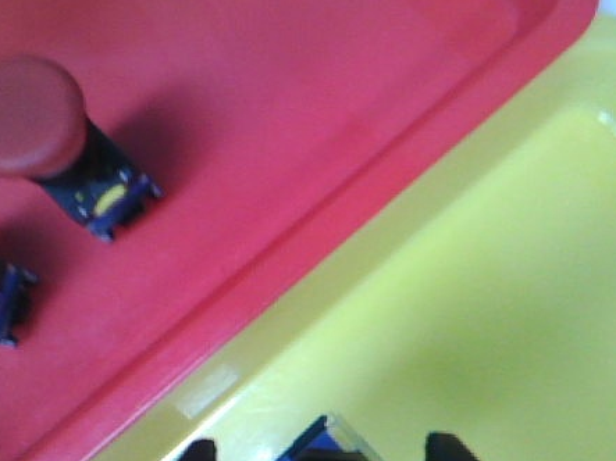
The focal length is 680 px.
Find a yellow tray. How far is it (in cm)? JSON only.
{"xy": [554, 304], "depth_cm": 25.6}
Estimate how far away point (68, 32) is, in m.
0.29
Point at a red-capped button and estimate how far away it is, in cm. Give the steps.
Location: (22, 110)
Edge pixels: (20, 56), (20, 175)
Span in pixels = 175 - 56 = 119 px
True span ~ 3.6 cm
Depth = focal length * true span / span in pixels = 680 * 3.6 / 119 = 20.6 cm
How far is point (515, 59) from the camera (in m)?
0.24
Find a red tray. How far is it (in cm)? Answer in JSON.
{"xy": [282, 110], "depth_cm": 27.6}
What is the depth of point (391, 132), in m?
0.27
